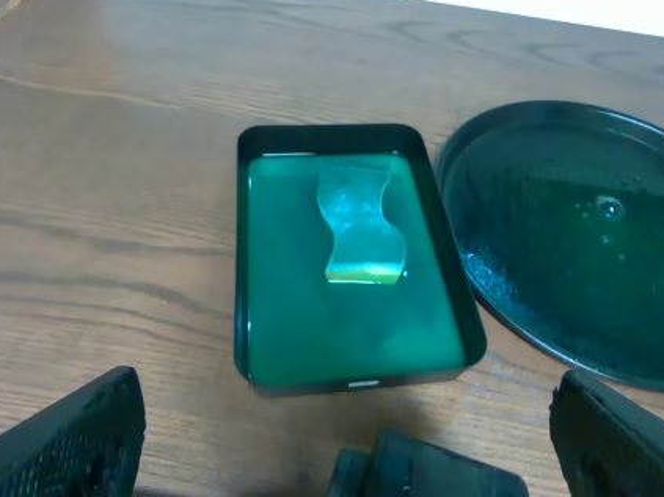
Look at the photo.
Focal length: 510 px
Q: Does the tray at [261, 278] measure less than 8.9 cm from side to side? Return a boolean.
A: False
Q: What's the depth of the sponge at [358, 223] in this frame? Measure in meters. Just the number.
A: 0.458
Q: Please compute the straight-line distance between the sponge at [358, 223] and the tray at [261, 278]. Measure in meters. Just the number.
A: 0.098
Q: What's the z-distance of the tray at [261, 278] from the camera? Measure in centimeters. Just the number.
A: 43.9
